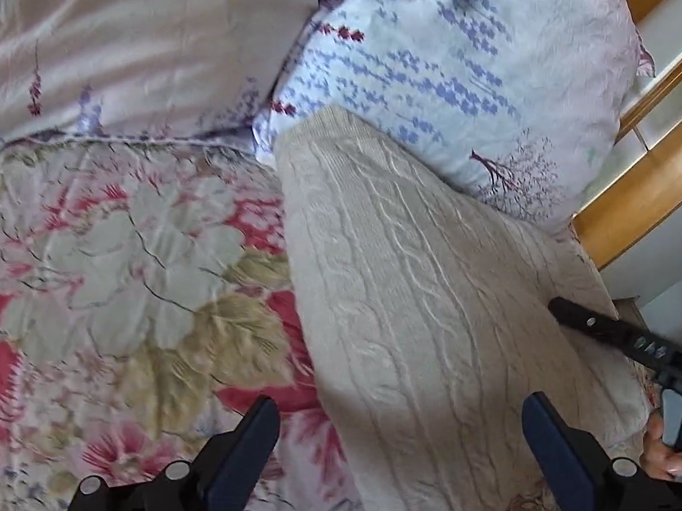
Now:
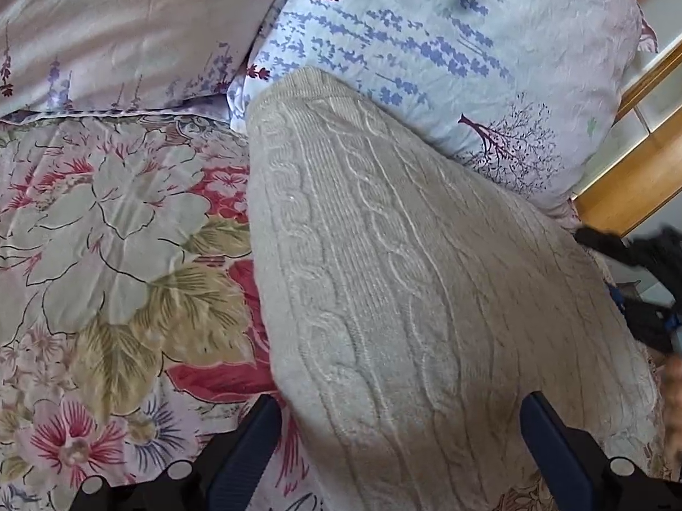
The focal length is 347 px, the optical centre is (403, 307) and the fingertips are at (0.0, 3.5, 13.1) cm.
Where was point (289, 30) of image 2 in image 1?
[314, 68]
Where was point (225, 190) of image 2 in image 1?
[257, 223]
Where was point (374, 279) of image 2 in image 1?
[412, 315]
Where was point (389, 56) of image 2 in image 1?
[408, 97]
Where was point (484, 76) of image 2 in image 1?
[493, 114]
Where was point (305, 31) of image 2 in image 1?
[329, 70]
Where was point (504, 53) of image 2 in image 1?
[511, 92]
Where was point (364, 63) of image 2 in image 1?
[384, 104]
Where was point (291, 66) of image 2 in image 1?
[317, 104]
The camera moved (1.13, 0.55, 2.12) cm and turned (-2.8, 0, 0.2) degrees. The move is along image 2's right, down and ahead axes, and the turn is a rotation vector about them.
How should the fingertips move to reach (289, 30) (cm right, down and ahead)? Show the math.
Same point in image 1: (314, 68)
Lens distortion: too large to triangulate
Estimated depth ≈ 15.7 cm
Right of the camera ≈ -7.1 cm
Down from the camera ≈ -17.4 cm
From the fingertips = (right, down, depth) − fingertips = (-7.1, -17.4, 15.7) − (0.0, 3.5, 13.1) = (-7.1, -20.9, 2.6) cm
Is that point where the fingertips would close? no
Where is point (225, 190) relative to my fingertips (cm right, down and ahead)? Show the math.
Same point in image 1: (257, 223)
Lens distortion: too large to triangulate
Estimated depth ≈ 16.3 cm
Right of the camera ≈ -9.7 cm
Down from the camera ≈ -6.4 cm
From the fingertips = (right, down, depth) − fingertips = (-9.7, -6.4, 16.3) − (0.0, 3.5, 13.1) = (-9.7, -9.9, 3.2) cm
Is that point where the fingertips would close? no
